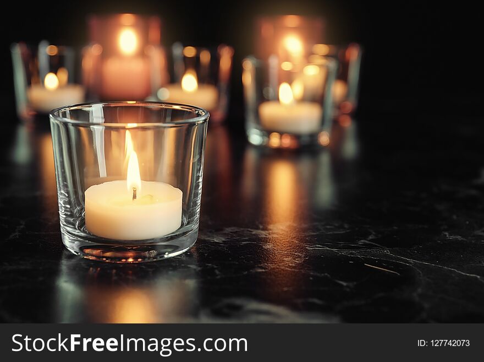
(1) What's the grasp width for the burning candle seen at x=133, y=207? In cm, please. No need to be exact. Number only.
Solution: 4
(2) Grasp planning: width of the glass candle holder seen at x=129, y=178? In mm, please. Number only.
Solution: 64
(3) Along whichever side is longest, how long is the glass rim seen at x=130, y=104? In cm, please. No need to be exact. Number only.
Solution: 6
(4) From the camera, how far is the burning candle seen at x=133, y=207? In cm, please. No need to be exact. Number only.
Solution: 43
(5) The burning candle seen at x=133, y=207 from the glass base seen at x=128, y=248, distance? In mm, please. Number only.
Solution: 17
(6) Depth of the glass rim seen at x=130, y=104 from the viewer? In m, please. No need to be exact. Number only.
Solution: 0.46
